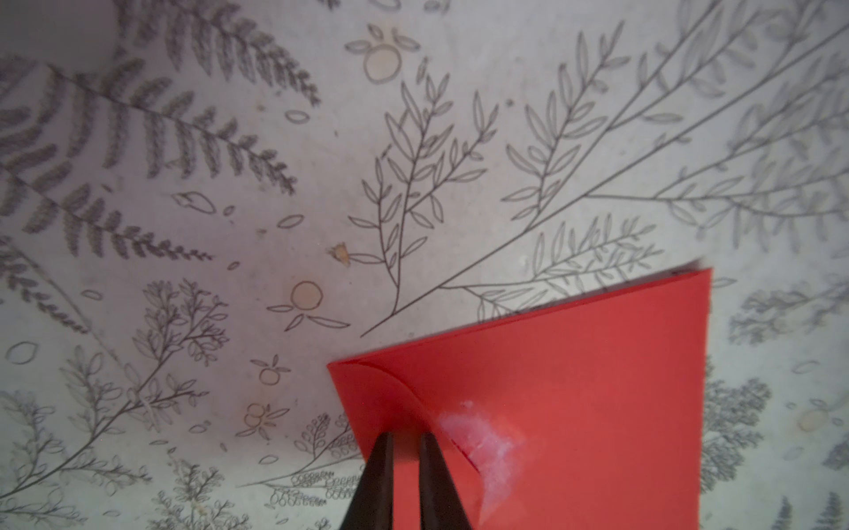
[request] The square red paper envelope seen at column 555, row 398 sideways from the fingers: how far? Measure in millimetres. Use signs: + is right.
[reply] 43
